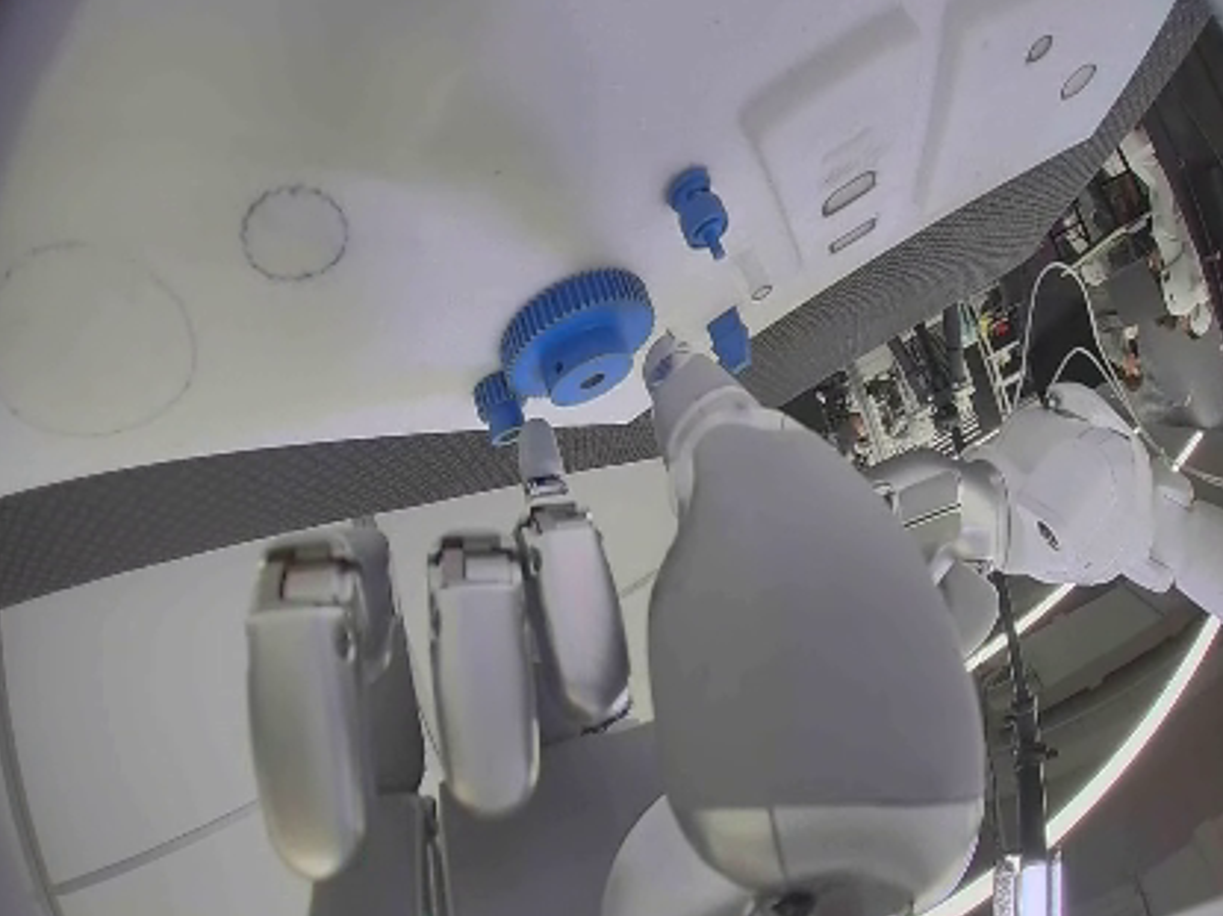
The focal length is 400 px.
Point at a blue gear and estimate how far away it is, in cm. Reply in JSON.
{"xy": [576, 340], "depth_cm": 14.0}
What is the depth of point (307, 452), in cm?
14.0
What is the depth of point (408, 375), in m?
0.131
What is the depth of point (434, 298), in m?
0.105
